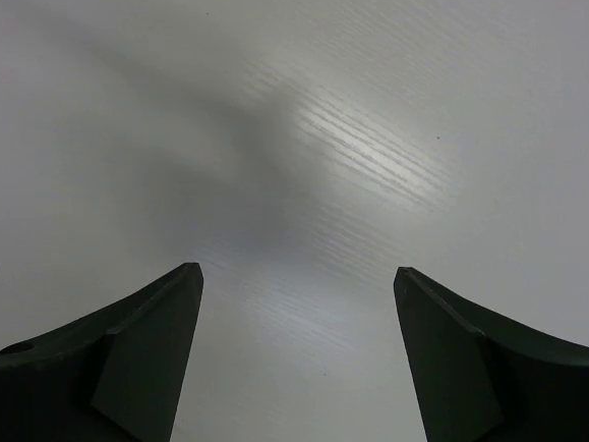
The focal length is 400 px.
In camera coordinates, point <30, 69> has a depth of 22 centimeters.
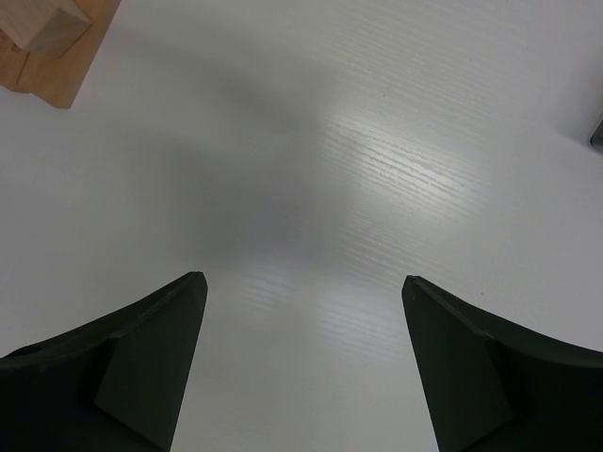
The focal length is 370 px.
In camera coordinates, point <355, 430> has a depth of 29 centimeters.
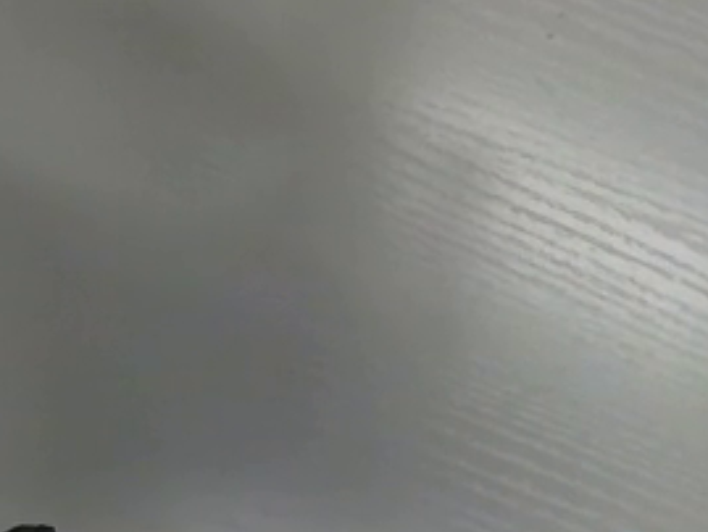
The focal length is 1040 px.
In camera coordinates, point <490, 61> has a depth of 24 centimeters.
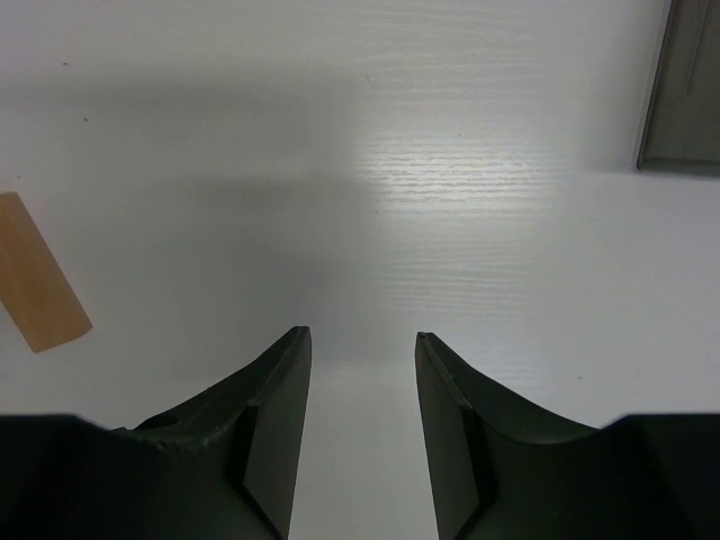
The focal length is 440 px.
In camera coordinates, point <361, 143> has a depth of 21 centimeters.
